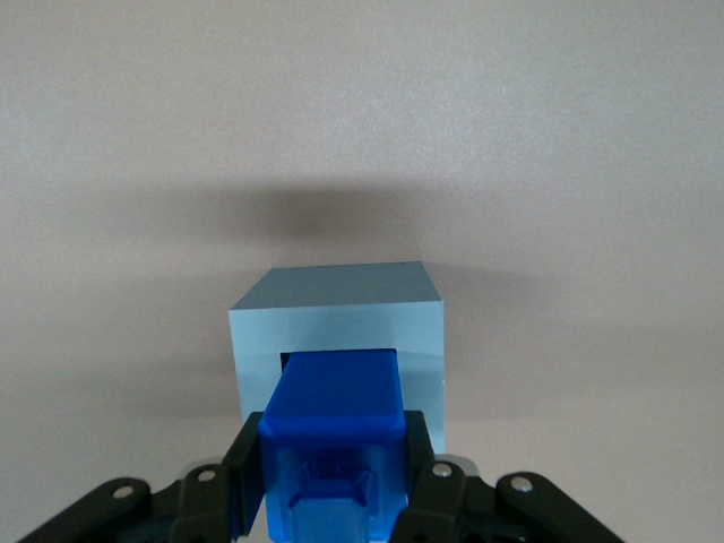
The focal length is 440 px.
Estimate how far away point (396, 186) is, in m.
0.247
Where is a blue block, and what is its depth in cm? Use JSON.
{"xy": [333, 432], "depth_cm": 12.6}
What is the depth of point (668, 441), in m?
0.284
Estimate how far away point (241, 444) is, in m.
0.126
